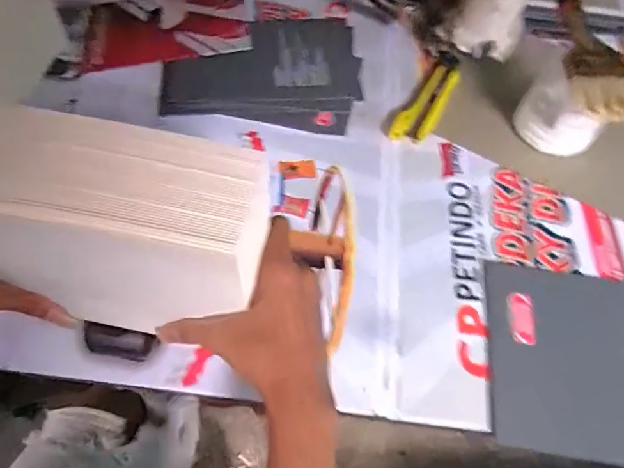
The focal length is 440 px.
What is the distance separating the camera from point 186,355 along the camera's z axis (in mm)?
373

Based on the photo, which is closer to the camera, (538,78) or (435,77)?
(538,78)

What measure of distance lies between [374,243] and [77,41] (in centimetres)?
45.0

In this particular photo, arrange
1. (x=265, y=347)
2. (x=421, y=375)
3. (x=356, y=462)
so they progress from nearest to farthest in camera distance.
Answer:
(x=265, y=347), (x=421, y=375), (x=356, y=462)

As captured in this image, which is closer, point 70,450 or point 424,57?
point 70,450

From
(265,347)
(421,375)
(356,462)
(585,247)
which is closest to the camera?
(265,347)

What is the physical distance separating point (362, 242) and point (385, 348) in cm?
10.9

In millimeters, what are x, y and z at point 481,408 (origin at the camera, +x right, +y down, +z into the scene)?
(140, 144, 361)

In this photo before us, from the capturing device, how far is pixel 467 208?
1.531 ft

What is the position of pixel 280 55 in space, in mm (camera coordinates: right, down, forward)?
(-39, -221, 543)

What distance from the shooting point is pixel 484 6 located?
490 millimetres

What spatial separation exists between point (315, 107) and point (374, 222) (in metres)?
0.159

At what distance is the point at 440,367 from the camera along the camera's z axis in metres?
0.379

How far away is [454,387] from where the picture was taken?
369 mm

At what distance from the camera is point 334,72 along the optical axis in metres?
0.536

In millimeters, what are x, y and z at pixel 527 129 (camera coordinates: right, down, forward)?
(247, -120, 502)

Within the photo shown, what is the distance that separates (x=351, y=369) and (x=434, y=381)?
0.230ft

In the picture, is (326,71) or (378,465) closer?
(326,71)

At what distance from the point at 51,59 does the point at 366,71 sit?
39.6 cm

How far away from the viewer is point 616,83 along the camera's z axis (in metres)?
0.415

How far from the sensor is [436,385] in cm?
36.9

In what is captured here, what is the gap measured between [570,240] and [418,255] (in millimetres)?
162

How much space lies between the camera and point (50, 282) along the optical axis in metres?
0.336
